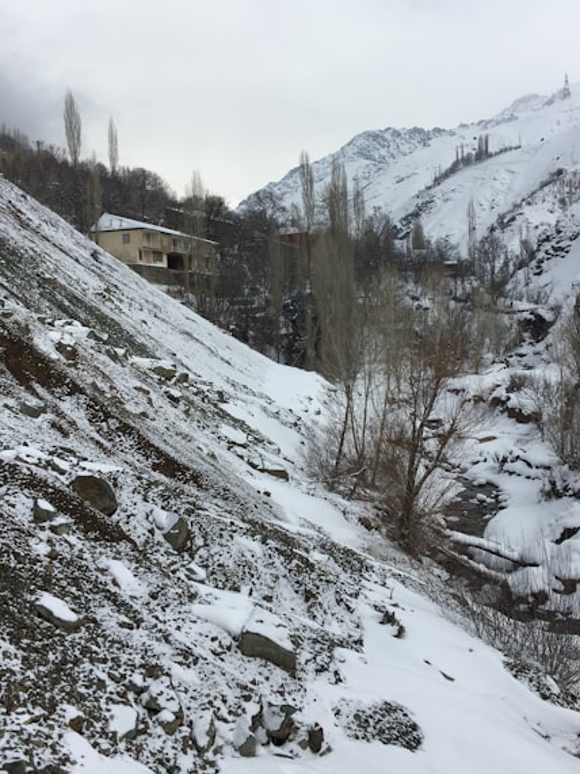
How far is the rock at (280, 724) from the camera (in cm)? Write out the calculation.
Opposite edges: (278, 705), (278, 746)
Physical span ≈ 33.6 cm
Apparent span = 746 − 705 = 41 px
Focal length ≈ 550 px
Distance from the camera = focal length × physical span ÷ apparent span = 550 × 33.6 ÷ 41 = 450.7 cm
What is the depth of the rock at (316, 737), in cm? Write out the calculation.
Opposite edges: (315, 724), (315, 754)
Physical span ≈ 24.7 cm
Apparent span = 754 − 724 = 30 px
Distance from the camera = focal length × physical span ÷ apparent span = 550 × 24.7 ÷ 30 = 452.8 cm
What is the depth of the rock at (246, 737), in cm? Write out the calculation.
Opposite edges: (244, 717), (244, 757)
Physical span ≈ 31.0 cm
Apparent span = 757 − 717 = 40 px
Distance from the camera = focal length × physical span ÷ apparent span = 550 × 31.0 ÷ 40 = 426.2 cm
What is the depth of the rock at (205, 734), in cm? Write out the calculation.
Opposite edges: (203, 710), (203, 753)
Physical span ≈ 32.4 cm
Apparent span = 753 − 710 = 43 px
Distance from the camera = focal length × physical span ÷ apparent span = 550 × 32.4 ÷ 43 = 414.4 cm
